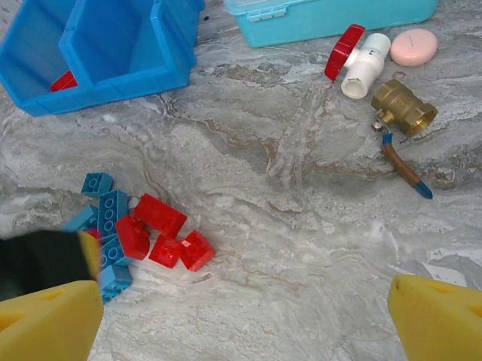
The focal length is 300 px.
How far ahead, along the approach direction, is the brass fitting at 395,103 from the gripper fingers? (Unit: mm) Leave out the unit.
239
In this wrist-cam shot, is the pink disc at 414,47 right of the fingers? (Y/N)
Y.
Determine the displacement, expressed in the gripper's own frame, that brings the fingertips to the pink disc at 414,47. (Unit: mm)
right 201, up 69, forward 303
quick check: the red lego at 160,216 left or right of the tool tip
left
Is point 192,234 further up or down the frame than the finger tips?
Up.
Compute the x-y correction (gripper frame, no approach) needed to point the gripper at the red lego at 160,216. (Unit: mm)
left 99, down 119
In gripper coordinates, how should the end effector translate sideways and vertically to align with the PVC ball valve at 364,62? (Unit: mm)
right 138, up 53
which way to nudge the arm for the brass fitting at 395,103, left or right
right
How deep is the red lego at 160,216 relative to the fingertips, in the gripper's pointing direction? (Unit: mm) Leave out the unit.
234
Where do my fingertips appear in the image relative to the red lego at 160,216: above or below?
Below.
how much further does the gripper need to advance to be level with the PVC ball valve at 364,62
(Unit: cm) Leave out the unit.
28.6
